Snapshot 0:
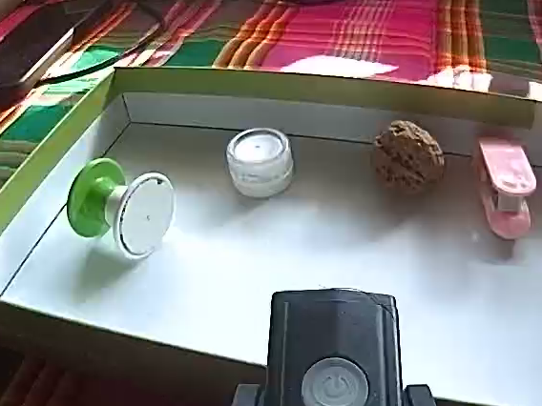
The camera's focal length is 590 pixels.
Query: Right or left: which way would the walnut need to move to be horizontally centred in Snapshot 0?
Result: left
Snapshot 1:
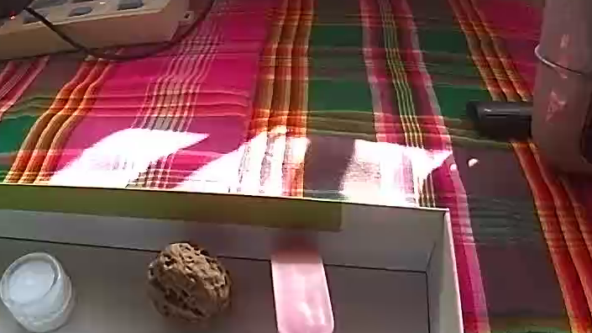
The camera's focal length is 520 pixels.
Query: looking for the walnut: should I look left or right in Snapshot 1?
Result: left
